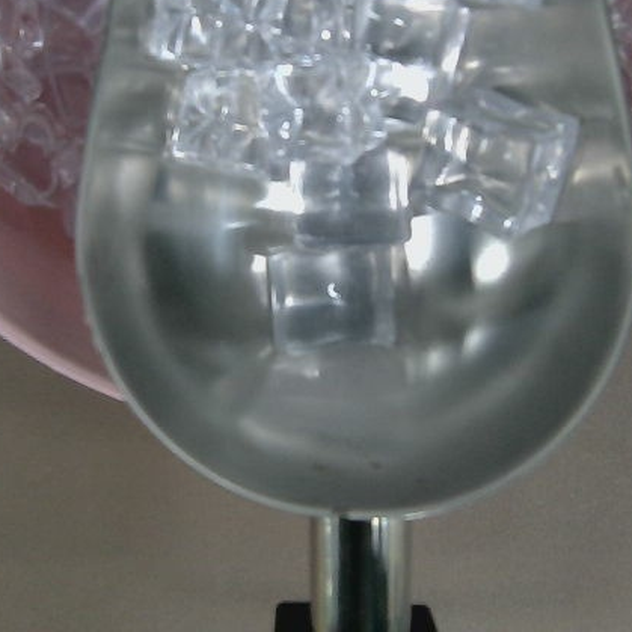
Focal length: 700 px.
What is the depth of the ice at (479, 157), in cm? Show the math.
Real size: about 2.7 cm
Endpoints: (428, 141), (563, 184)
Size in the image = sqrt((563 - 428)^2 + (184 - 141)^2) = 142 px
Depth = focal length * real size / size in the image = 700 * 2.7 / 142 = 13.3 cm
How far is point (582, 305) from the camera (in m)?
0.13
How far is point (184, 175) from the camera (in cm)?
13.9
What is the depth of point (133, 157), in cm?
13.6
